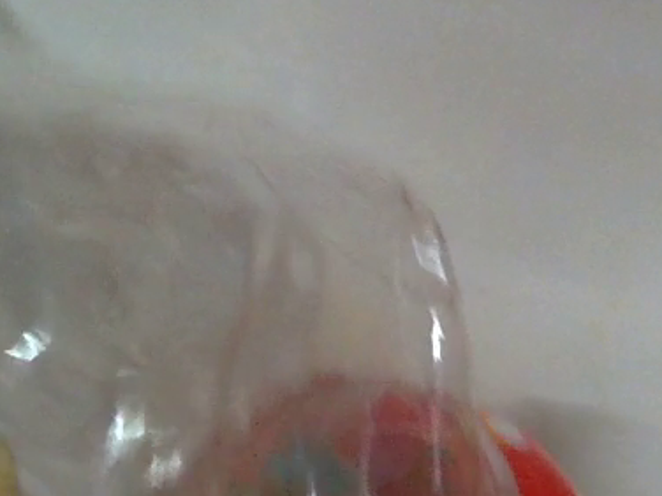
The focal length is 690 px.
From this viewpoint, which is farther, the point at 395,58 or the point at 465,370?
the point at 465,370

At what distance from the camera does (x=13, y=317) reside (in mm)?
90

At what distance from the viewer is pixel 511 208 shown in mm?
99

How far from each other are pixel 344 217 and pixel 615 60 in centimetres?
4.4

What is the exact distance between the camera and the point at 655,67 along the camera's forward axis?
0.096 metres

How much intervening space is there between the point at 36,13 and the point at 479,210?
6.2 centimetres

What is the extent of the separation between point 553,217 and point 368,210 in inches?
1.12

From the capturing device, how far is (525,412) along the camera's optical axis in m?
0.118

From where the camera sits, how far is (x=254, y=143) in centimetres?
8.8

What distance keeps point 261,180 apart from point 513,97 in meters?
0.036

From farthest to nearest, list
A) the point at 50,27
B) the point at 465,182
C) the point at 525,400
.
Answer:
the point at 525,400 → the point at 465,182 → the point at 50,27

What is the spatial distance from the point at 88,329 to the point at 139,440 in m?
0.020

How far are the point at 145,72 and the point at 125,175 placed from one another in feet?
0.045

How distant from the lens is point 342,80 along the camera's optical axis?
85 mm

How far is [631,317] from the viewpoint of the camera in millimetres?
115

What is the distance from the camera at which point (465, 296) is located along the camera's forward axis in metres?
0.105

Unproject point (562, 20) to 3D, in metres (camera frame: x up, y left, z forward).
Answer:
(0.030, -0.031, 0.089)

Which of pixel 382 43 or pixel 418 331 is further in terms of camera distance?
pixel 418 331

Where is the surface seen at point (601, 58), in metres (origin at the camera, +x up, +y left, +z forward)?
(0.026, -0.037, 0.093)

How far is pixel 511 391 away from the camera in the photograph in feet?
0.377

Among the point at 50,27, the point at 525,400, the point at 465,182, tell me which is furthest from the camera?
the point at 525,400

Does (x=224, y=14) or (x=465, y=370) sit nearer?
(x=224, y=14)

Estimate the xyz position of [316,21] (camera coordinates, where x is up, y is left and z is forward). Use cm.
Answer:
(2.7, 0.2, 8.1)
